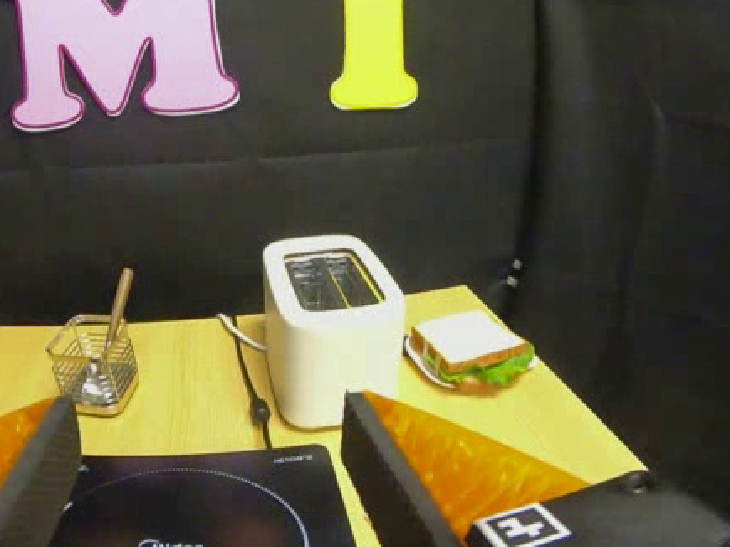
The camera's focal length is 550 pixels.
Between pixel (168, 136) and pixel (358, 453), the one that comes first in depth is pixel (358, 453).
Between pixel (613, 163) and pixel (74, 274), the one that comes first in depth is pixel (74, 274).
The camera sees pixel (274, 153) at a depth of 0.91 meters.
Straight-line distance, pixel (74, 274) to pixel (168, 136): 0.33 meters.
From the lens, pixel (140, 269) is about 0.89 meters away.
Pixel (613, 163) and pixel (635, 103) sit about 0.15 meters from each other.
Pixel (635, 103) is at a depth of 0.95 meters.
